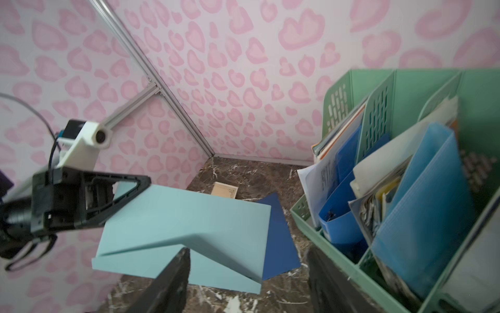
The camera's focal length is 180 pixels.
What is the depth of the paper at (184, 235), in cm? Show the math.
Actual span ~ 20.9 cm
Opposite edges: (105, 224), (265, 248)
Span in pixels = sqrt((265 - 105)**2 + (248 - 224)**2) = 162 px
Depth = focal length * actual span / span in pixels = 180 * 20.9 / 162 = 23.2 cm
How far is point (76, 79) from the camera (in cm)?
55.8
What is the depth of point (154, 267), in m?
0.217
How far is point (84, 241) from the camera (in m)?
0.603
